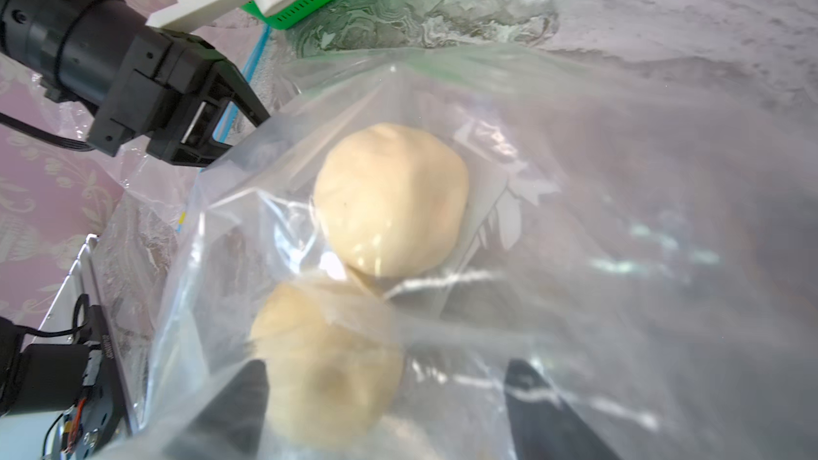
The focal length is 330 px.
How should the gripper move sideways to line up with the zip-top bag at (573, 160): to the left or to the right?
right
Will moving the gripper forward by 200 millimeters undershoot the zip-top bag at (573, 160) at the fingertips?
No.
